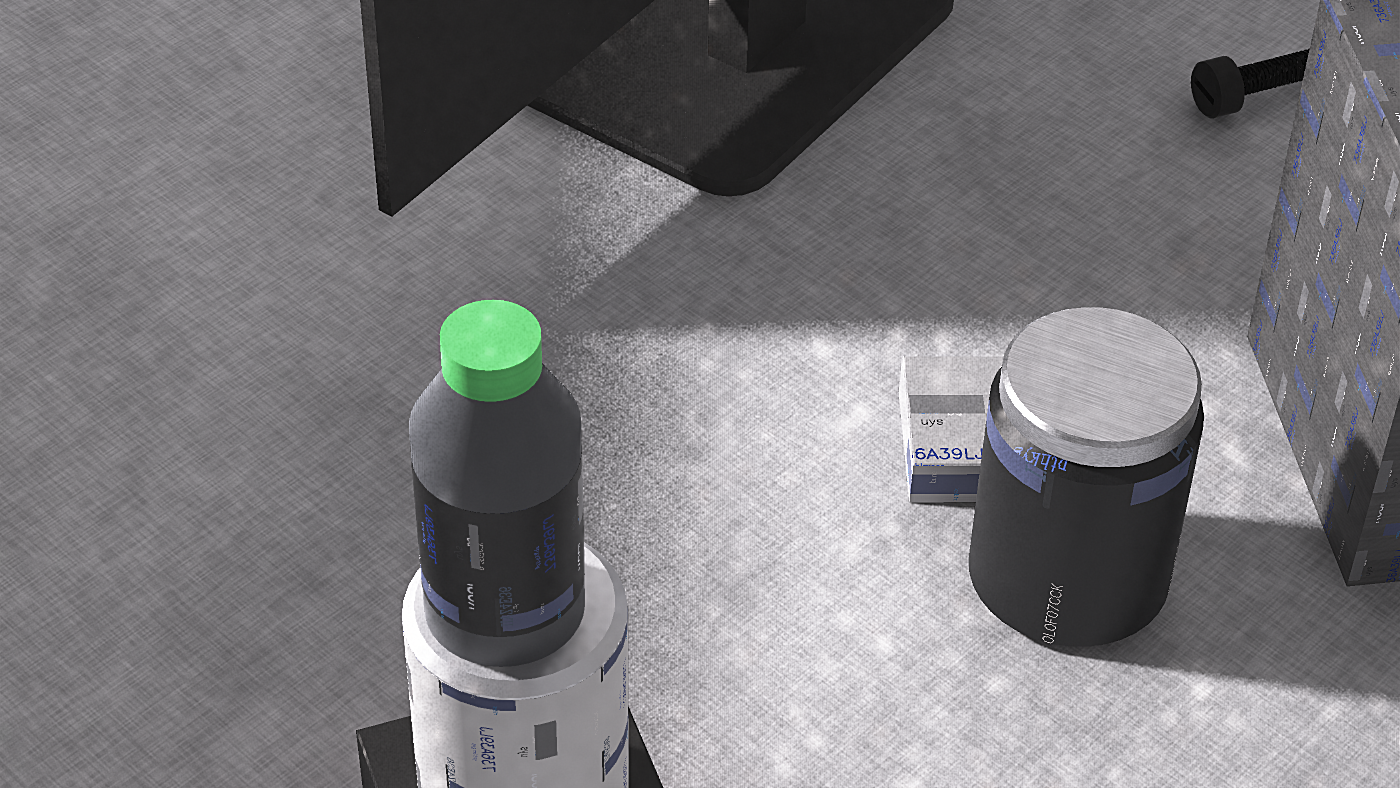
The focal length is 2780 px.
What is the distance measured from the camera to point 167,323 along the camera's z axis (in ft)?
4.39

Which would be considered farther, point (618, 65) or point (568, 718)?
point (618, 65)

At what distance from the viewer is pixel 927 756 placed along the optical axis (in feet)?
3.82

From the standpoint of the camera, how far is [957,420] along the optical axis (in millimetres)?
1265

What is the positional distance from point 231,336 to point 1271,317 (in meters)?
0.49

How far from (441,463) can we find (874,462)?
47.4 cm

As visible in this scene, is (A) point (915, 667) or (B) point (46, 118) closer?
(A) point (915, 667)

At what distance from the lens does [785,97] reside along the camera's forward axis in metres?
1.45

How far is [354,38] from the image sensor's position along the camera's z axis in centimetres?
149.4

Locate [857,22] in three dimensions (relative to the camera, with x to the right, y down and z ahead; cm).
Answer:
(8.5, -19.9, 149.5)

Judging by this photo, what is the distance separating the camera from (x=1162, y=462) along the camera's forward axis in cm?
113.1

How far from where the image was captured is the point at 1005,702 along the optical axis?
3.884 feet

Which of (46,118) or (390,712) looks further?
(46,118)

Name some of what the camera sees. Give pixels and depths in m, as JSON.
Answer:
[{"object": "jar", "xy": [1085, 476], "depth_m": 1.126}]

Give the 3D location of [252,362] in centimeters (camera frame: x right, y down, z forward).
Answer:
(-21.2, -1.5, 132.0)

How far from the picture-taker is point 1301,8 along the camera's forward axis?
1526mm

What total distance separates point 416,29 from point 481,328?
43.6cm

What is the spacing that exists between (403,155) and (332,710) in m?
0.26
